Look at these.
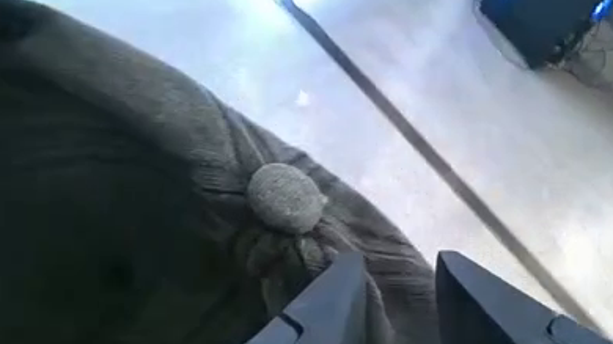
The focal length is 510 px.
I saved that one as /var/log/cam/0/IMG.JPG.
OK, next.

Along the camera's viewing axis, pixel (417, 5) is 7.6ft out.
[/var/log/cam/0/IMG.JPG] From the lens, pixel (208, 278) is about 0.4ft away.
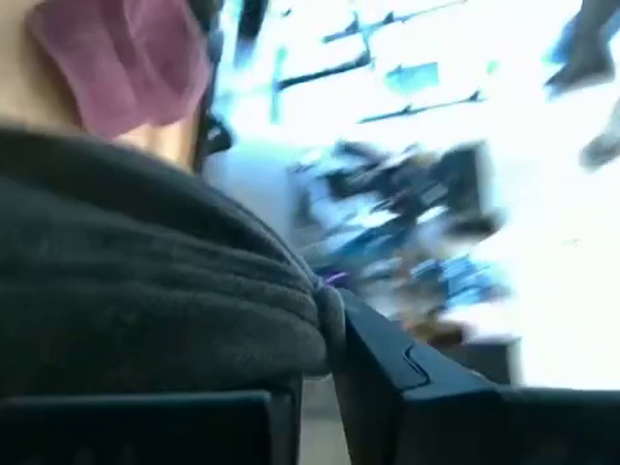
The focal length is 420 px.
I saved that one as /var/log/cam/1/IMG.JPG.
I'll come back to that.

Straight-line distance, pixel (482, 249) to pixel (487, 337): 2.4ft.
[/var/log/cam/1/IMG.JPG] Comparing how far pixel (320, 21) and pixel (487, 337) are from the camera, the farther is pixel (320, 21).
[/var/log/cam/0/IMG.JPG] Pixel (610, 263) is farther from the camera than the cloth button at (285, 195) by 5.0ft.
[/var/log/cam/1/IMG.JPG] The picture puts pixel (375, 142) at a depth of 12.9ft.
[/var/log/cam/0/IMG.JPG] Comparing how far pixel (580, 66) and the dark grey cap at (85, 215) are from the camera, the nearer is the dark grey cap at (85, 215).
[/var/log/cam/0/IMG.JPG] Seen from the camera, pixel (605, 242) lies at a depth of 5.6ft.
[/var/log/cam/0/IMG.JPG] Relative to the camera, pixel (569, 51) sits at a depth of 7.4ft.
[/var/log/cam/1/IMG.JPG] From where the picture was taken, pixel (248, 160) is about 9.1ft away.
